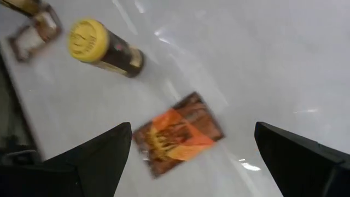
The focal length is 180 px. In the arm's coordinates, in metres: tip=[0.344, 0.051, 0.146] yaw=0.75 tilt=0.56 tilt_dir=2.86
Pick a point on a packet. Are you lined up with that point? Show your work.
Packet: pixel (178, 134)
Where the gripper would land: (218, 123)
Gap right in the picture ≈ -0.057 m
Gap up in the picture ≈ -0.016 m
Picture right, in the arm's axes = (cos(yaw), sin(yaw)) = (cos(0.75), sin(0.75)) = (0.732, 0.682)
Picture up, in the arm's axes = (-sin(yaw), cos(yaw)) = (-0.682, 0.732)
Move = gap right × picture right + gap up × picture up = -0.057 × (0.732, 0.682) + (-0.016) × (-0.682, 0.732) = (-0.031, -0.051) m
New position = tip + move = (0.344, 0.051) + (-0.031, -0.051) = (0.313, 0.000) m
Distance to move = √((-0.031)² + (-0.051)²) = 0.060 m
Lined up (within 0.02 m)? 0.060 ≥ 0.02, so no
